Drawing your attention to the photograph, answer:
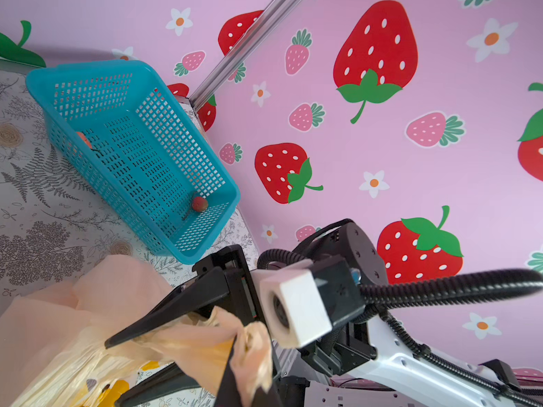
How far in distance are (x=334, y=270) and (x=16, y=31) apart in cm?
59.2

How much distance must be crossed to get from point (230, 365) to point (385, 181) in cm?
60.5

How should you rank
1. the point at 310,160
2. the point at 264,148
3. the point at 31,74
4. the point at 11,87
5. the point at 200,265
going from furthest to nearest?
1. the point at 264,148
2. the point at 310,160
3. the point at 11,87
4. the point at 31,74
5. the point at 200,265

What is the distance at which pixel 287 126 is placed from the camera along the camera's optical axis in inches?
26.67

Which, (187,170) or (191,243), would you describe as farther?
(187,170)

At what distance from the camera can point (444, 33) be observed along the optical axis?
19.94 inches

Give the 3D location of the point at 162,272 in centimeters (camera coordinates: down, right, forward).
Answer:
(13.1, -22.3, 44.5)

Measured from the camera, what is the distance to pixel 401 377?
267 millimetres

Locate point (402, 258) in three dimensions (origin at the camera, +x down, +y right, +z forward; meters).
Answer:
(0.130, 0.323, 0.613)

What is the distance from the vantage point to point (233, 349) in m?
0.08

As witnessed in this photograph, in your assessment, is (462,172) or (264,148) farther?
(264,148)

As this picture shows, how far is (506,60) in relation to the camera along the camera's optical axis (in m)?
0.48

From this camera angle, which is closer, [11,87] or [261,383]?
[261,383]

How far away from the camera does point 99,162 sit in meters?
0.32

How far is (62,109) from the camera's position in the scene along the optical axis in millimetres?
364

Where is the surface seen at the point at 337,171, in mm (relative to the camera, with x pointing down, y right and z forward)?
(-77, 170, 641)

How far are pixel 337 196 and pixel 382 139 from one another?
165mm

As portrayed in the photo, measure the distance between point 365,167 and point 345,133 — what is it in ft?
0.31

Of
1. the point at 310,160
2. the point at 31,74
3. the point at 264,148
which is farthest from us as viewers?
the point at 264,148

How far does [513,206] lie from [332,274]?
586 millimetres

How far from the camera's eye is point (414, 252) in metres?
0.60

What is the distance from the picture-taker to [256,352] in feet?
0.26

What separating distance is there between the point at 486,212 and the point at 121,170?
761mm
